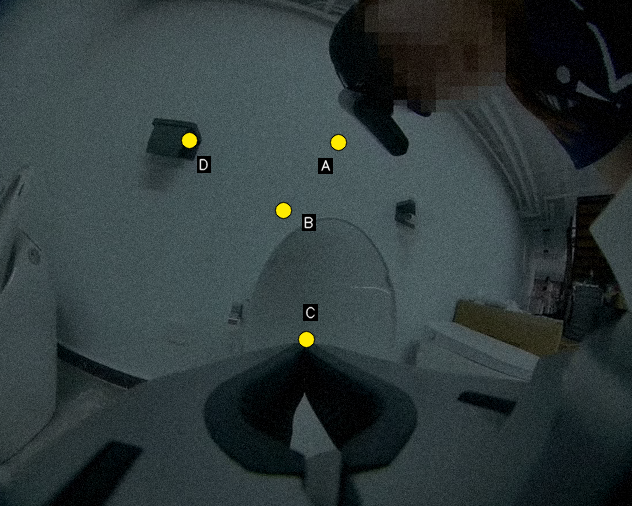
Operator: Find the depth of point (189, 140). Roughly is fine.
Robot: 521 mm
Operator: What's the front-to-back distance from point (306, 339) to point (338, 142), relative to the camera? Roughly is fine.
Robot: 455 mm
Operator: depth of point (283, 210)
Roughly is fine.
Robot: 697 mm
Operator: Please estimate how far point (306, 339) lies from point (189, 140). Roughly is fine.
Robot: 816 mm
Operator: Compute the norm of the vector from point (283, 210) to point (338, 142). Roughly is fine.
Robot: 477 mm
